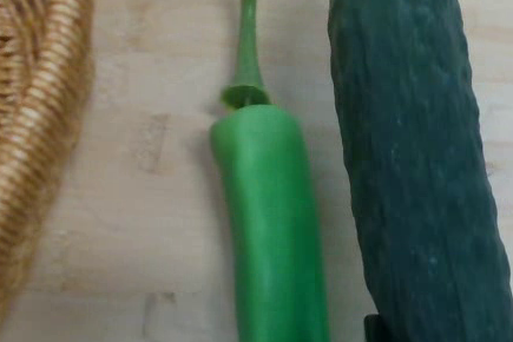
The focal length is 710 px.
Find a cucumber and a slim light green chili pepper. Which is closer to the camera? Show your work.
Cucumber: pixel (423, 208), depth: about 16.5 cm
Slim light green chili pepper: pixel (256, 143), depth: about 22.8 cm
Compare the depths: 16.5 < 22.8
Answer: cucumber
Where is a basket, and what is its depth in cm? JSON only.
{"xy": [22, 40], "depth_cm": 25.5}
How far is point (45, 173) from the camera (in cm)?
24.1
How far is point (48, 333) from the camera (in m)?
0.24
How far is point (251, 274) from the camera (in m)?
0.22
